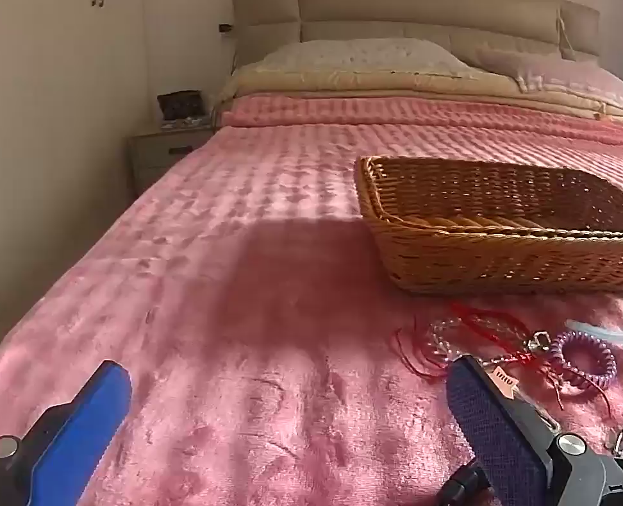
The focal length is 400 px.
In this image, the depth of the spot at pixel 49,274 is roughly 1.075 m.
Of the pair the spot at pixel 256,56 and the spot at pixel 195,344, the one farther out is the spot at pixel 256,56.
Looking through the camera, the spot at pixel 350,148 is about 0.696 m away.
